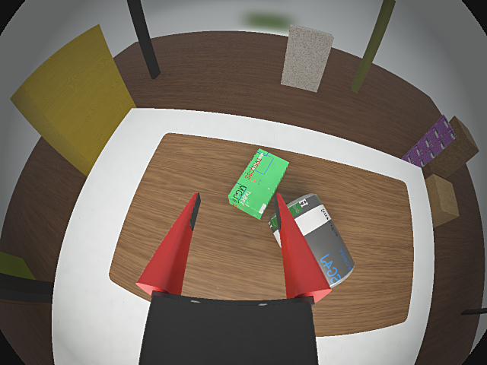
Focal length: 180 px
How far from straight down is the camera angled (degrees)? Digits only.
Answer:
27
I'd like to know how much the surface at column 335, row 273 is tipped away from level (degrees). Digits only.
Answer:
10
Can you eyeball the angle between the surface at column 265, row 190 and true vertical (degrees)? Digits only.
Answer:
90
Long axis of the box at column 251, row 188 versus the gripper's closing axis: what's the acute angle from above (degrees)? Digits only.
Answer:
61
